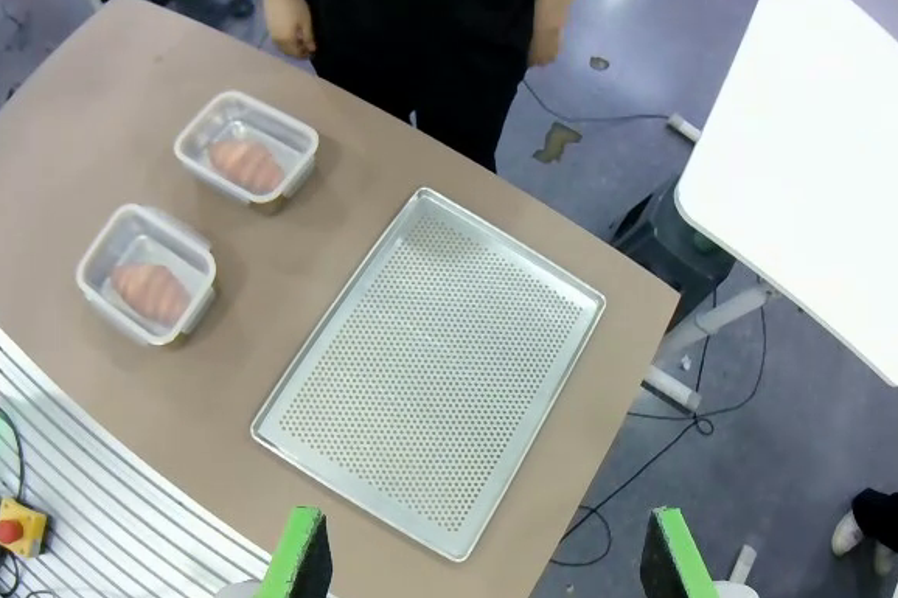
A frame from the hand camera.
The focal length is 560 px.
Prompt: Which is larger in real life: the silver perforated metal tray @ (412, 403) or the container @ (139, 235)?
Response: The silver perforated metal tray

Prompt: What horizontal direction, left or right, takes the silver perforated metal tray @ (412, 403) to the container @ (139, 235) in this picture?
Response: Left

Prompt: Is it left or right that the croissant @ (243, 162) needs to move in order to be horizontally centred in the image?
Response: Right

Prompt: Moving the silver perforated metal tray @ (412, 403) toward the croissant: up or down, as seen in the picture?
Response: Up

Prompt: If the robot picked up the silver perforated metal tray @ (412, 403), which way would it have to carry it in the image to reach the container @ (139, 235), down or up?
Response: Up

